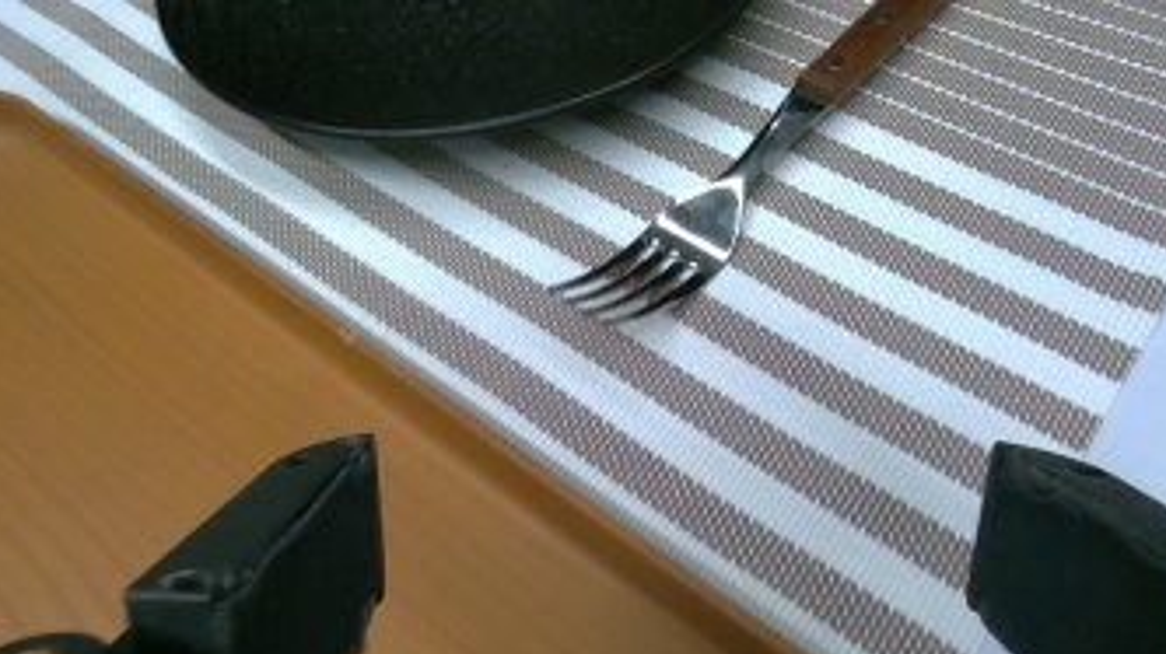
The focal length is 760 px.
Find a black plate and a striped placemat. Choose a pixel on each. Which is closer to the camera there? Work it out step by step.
Black plate: pixel (369, 68), depth: about 23.7 cm
Striped placemat: pixel (929, 313), depth: about 19.3 cm
Compare the depths: 19.3 < 23.7
Answer: striped placemat
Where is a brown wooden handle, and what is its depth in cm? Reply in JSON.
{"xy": [828, 78], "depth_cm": 21.6}
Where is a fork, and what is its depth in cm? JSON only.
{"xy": [670, 260], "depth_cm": 20.6}
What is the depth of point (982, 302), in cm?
19.3
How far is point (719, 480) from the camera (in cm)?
17.6
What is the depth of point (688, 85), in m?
0.238
